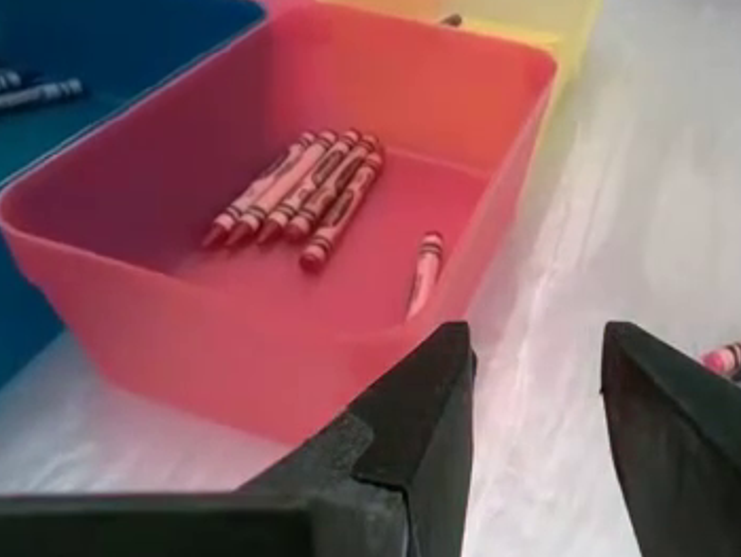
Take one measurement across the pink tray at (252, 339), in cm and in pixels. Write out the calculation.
Real size ≈ 20.7 cm
Edges: (89, 353), (551, 62)
Size in pixels = √((551 − 89)² + (353 − 62)²) = 546 px
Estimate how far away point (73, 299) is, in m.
0.190
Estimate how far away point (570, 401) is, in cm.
23.4
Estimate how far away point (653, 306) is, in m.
0.277
